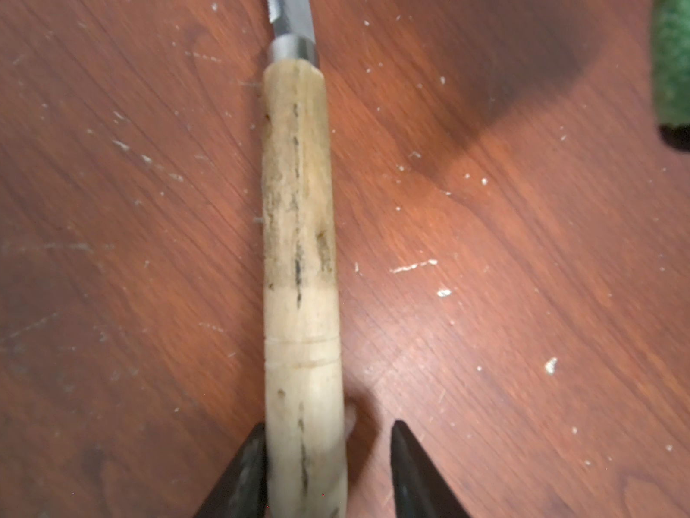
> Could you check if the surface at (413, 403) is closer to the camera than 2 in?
nope
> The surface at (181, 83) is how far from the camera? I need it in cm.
approx. 9.9 cm
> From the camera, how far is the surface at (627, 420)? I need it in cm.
approx. 13.0 cm
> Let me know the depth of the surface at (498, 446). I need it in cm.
approx. 11.5 cm
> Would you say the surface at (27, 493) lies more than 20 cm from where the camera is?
nope
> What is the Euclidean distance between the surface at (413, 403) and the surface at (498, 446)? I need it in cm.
approx. 4.0 cm
